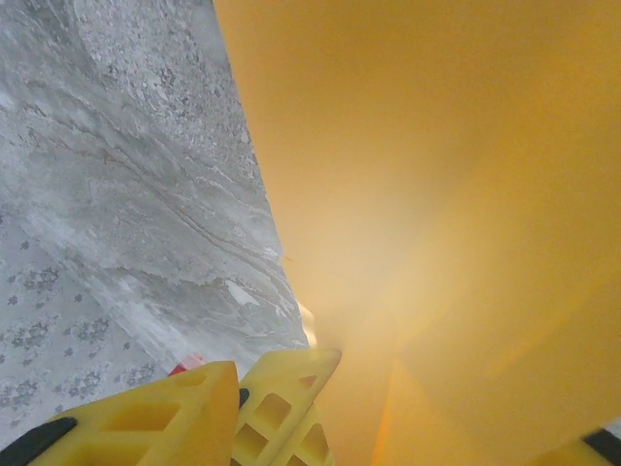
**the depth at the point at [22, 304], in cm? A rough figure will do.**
About 58 cm from the camera.

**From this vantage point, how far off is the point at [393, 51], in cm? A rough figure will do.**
About 6 cm.

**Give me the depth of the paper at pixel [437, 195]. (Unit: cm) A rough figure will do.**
It's roughly 8 cm from the lens.

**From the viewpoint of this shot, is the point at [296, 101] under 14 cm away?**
yes

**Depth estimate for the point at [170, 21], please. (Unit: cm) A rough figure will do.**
Close to 9 cm.

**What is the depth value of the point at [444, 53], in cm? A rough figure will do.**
The point at [444, 53] sits about 6 cm away.

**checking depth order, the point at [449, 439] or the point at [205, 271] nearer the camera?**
Should be the point at [449, 439].

